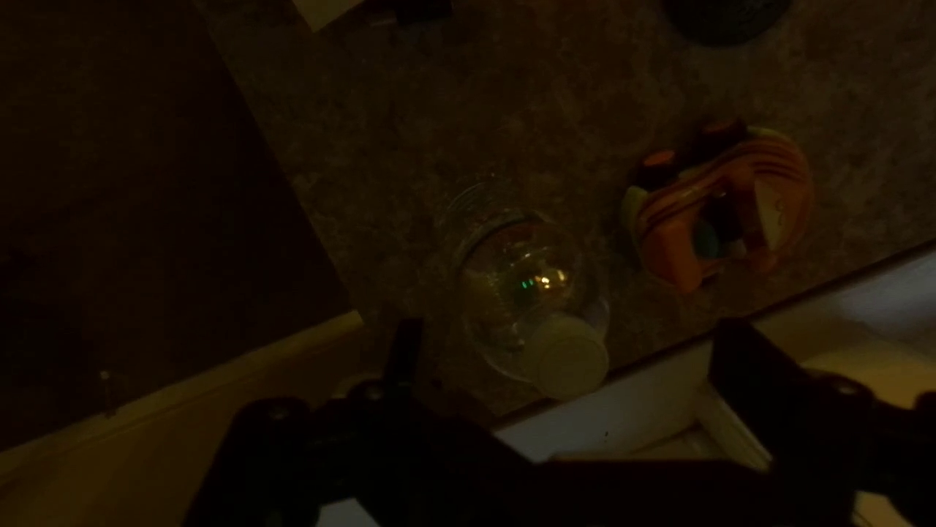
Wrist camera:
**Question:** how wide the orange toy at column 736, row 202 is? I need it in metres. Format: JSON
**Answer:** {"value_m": 0.111}

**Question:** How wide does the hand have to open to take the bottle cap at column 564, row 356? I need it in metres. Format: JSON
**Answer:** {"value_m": 0.028}

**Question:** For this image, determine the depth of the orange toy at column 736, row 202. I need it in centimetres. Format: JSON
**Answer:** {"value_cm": 31.6}

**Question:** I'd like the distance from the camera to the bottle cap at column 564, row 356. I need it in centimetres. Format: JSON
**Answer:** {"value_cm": 17.8}

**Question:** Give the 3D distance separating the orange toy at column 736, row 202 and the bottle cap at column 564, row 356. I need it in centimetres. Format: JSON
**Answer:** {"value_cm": 19.8}

